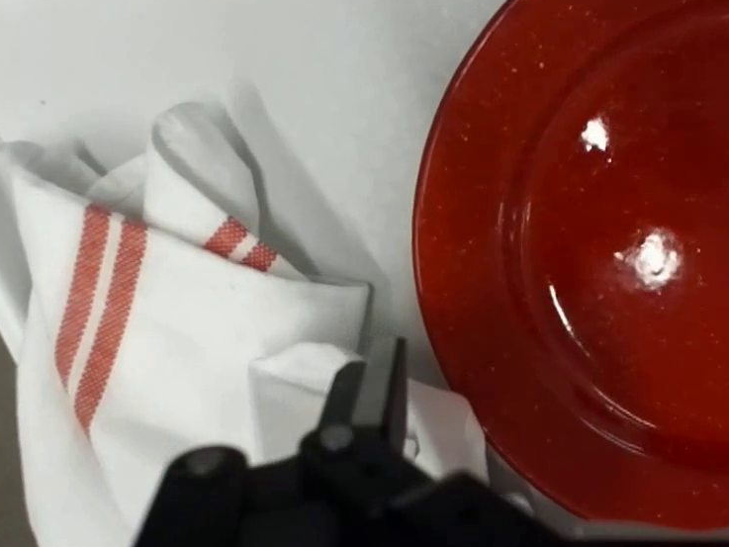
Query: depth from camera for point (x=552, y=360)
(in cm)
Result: The distance from the camera to point (x=552, y=360) is 29.5 centimetres.
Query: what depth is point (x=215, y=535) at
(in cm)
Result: From the viewpoint of this photo, point (x=215, y=535) is 9.8 centimetres away.
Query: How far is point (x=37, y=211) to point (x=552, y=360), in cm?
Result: The 3D distance between point (x=37, y=211) and point (x=552, y=360) comes to 21.0 centimetres.
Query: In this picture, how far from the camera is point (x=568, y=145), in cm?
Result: In camera coordinates, point (x=568, y=145) has a depth of 27.8 centimetres.
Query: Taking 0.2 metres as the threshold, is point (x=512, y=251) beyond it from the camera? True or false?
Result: True
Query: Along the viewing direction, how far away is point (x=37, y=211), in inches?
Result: The estimated depth of point (x=37, y=211) from the camera is 11.6 inches.
